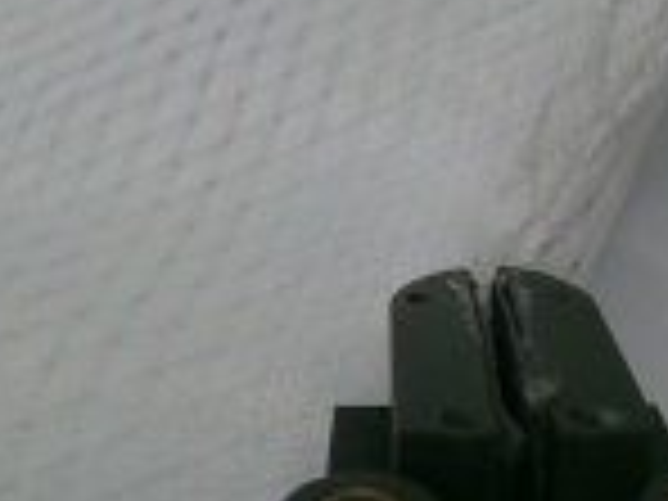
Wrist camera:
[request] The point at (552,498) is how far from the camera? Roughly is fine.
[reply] around 3in
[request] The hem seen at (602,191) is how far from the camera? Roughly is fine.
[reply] around 4in
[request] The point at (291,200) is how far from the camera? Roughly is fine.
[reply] around 5in
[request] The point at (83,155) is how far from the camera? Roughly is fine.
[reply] around 6in
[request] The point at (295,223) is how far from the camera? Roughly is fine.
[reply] around 5in
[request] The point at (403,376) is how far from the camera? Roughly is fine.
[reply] around 3in
